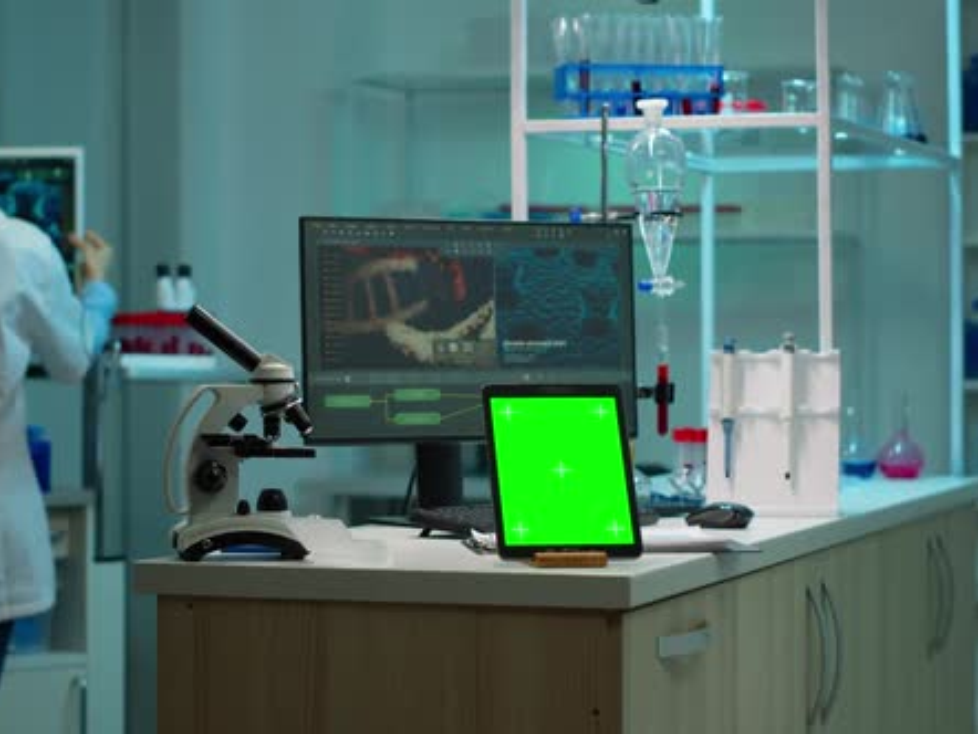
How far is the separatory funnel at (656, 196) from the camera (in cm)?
360.5
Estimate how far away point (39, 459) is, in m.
4.551
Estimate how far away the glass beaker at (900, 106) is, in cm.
485.2
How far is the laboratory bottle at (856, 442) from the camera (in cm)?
479.3
